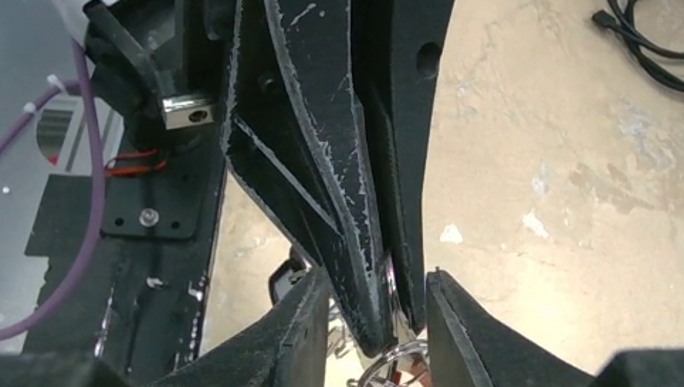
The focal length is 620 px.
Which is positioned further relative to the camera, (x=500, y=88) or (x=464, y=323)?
(x=500, y=88)

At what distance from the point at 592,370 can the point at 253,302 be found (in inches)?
9.81

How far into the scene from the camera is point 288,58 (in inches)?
5.56

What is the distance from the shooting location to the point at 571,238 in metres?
0.49

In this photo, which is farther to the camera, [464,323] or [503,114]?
[503,114]

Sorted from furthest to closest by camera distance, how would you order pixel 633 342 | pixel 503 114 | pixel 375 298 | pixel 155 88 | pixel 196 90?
pixel 503 114 → pixel 633 342 → pixel 155 88 → pixel 196 90 → pixel 375 298

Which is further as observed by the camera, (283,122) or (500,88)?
(500,88)

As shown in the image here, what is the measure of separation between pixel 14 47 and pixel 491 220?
428mm

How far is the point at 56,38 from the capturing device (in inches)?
21.35

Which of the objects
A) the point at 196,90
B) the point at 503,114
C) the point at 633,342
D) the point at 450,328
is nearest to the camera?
the point at 450,328

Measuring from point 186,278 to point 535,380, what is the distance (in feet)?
1.32

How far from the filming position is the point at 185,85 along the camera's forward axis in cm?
19.0

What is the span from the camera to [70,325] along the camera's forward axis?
0.43 metres

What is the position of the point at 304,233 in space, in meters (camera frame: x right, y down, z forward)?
(-0.011, 0.011, 0.185)

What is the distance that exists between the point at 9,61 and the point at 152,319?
0.863 feet

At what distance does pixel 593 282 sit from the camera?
1.552ft

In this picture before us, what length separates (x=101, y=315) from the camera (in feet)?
1.44

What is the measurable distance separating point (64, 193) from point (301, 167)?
35.9 cm

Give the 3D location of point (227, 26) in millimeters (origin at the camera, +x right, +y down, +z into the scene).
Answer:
(-29, -43, 157)

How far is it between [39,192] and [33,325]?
0.10 m

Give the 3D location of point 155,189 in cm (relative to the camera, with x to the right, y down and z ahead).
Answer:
(-14.0, -0.4, 47.8)

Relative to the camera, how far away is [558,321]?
1.499 ft

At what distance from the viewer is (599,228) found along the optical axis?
49.5 cm
